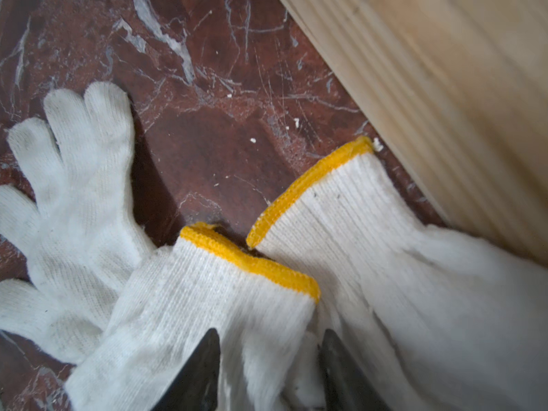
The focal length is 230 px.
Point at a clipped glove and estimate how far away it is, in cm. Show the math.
Position in the image: (82, 243)
Edges: (23, 336), (121, 90)
Size in pixels = √((121 - 23)² + (336 - 90)²) = 265 px
Actual size ≈ 16.4 cm
Distance from the camera = focal length × actual size / size in pixels = 230 × 16.4 / 265 = 14.2 cm
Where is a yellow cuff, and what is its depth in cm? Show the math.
Position in the image: (356, 147)
Edges: (247, 236), (368, 138)
Size in pixels = √((368 - 247)² + (236 - 138)²) = 156 px
Actual size ≈ 7.3 cm
Distance from the camera = focal length × actual size / size in pixels = 230 × 7.3 / 156 = 10.8 cm
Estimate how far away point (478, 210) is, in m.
0.078
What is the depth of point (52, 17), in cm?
18.1
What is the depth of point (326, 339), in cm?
8.8
